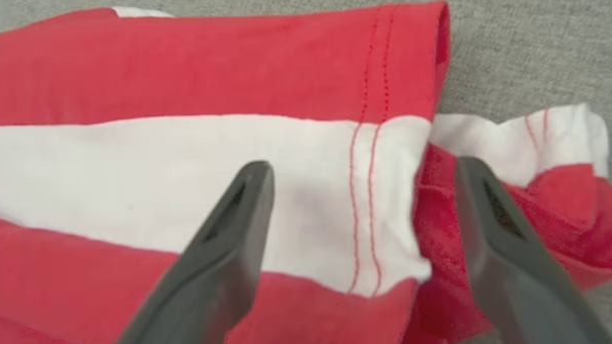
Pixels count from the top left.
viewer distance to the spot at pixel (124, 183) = 6.9 inches
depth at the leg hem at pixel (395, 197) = 4.5 inches
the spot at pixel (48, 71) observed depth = 8.0 inches
